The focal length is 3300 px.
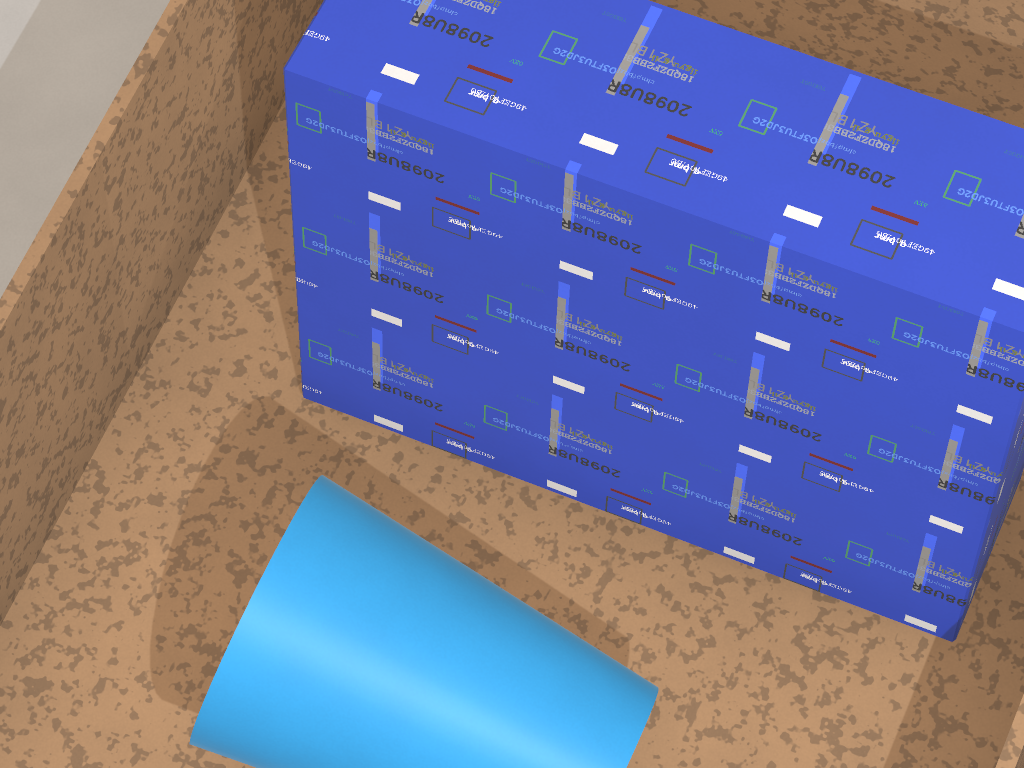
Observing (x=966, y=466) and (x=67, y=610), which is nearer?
(x=966, y=466)

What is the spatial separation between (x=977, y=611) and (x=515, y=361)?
16.0cm

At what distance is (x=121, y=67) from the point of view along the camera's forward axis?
108.1 centimetres

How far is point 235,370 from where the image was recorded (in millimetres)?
1024

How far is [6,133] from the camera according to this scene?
1070 mm

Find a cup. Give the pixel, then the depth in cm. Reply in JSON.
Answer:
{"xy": [406, 662], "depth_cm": 87.7}

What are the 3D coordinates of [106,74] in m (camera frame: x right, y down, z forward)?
(-0.133, -0.101, 1.080)

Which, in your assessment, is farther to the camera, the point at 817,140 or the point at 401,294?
the point at 401,294

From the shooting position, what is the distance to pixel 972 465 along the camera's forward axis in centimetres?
89.3

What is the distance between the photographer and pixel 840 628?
0.980m

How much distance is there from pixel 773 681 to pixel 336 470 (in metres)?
0.148

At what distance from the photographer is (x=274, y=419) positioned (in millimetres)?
1016

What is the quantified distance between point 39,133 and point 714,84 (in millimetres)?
282

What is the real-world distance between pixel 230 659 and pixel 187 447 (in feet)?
0.493

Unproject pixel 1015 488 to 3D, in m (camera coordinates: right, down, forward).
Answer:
(0.151, 0.031, 0.991)

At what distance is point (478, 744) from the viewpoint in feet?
2.882

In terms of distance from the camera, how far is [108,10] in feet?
3.580
